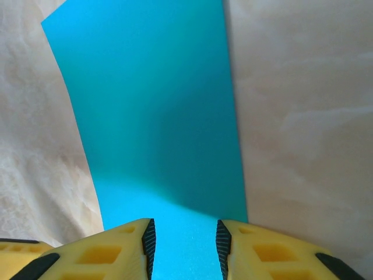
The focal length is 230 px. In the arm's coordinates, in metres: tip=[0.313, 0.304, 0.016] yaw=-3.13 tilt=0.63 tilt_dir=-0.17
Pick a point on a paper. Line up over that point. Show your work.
Paper: pixel (157, 117)
Spot straight below the gripper: (197, 220)
Error right in the picture ≈ -0.021 m
Error up in the picture ≈ 0.042 m
Picture right, in the arm's axes = (cos(yaw), sin(yaw)) = (cos(-3.13), sin(-3.13)) = (-1.000, -0.012)
Picture up, in the arm's axes = (-sin(yaw), cos(yaw)) = (0.012, -1.000)
Move = error right · picture right + error up · picture up = -0.021 · (-1.000, -0.012) + 0.042 · (0.012, -1.000) = (0.022, -0.042) m
New position = tip + move = (0.313, 0.304) + (0.022, -0.042) = (0.335, 0.262) m
Length of the move = √(0.022² + (-0.042)²) = 0.047 m
Lined up already (within 0.02 m)? 0.047 ≥ 0.02, so no
